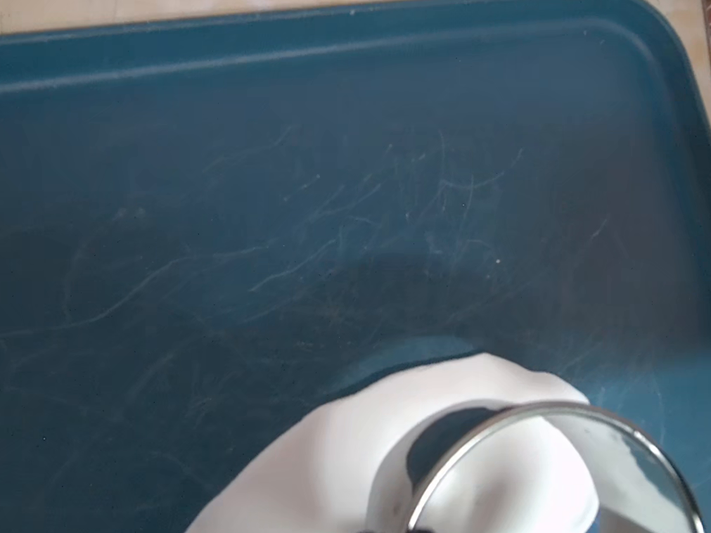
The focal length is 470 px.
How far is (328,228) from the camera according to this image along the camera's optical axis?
0.154 metres

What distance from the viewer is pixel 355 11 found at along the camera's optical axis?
0.164 meters

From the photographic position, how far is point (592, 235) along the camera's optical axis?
0.177m

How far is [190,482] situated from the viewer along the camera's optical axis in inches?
5.24

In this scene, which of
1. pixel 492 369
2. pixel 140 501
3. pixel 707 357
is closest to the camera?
pixel 140 501

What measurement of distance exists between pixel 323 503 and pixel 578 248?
0.124 meters

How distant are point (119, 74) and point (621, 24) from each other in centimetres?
19.3

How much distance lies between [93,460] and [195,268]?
0.055m

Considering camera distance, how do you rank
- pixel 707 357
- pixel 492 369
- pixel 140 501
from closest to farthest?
pixel 140 501 < pixel 492 369 < pixel 707 357

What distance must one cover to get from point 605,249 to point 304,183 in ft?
0.381

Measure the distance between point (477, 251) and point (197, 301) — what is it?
0.306ft

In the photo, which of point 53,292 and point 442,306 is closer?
point 53,292

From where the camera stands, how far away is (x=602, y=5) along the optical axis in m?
0.193

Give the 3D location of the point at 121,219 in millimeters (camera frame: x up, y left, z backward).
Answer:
(12, 66, -141)

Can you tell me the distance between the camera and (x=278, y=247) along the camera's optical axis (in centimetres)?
15.0

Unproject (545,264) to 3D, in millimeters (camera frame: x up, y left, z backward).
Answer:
(1, -71, -170)

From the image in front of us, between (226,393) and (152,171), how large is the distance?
65 millimetres

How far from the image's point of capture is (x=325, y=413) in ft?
0.471

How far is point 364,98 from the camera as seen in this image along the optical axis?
16.5 cm

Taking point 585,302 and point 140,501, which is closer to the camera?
point 140,501

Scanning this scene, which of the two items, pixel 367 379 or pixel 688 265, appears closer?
pixel 367 379

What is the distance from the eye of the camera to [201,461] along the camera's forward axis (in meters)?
0.134

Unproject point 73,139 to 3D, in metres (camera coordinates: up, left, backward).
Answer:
(0.033, 0.079, -0.142)
